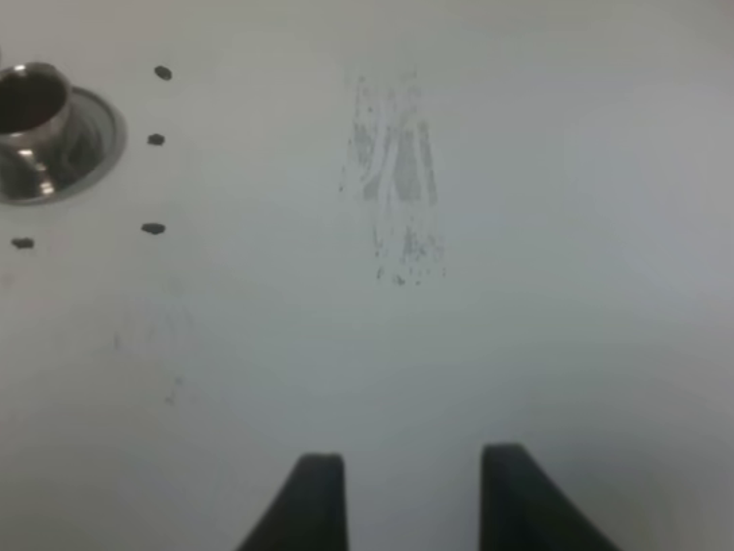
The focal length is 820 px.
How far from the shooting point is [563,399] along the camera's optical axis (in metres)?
0.398

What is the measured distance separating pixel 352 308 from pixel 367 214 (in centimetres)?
6.4

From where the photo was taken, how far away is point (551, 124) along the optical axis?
0.508 meters

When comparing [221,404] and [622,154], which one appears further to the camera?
[622,154]

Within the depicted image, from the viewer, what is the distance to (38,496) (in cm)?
36.5

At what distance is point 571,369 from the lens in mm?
408

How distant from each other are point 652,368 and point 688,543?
8.7cm

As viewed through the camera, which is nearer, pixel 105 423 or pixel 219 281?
pixel 105 423

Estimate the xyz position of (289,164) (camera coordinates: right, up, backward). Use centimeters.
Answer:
(-4.5, 6.5, -48.3)

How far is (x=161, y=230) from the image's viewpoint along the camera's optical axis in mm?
453

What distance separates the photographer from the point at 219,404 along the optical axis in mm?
392

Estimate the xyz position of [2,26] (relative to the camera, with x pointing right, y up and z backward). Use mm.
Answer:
(-240, 164, -549)

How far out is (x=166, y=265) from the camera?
439 millimetres

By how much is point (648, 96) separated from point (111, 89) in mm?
337

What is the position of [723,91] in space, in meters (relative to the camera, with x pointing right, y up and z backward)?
(0.229, 0.118, -0.530)

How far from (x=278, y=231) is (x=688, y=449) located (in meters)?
0.235

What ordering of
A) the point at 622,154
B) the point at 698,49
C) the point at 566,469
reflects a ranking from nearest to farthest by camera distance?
the point at 566,469, the point at 622,154, the point at 698,49

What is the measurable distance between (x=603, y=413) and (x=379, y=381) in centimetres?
10.8

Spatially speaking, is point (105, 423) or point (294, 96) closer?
point (105, 423)

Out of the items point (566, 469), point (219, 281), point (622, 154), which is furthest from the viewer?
point (622, 154)

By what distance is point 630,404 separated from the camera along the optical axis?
0.397m

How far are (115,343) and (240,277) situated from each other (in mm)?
71

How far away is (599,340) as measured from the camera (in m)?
0.419
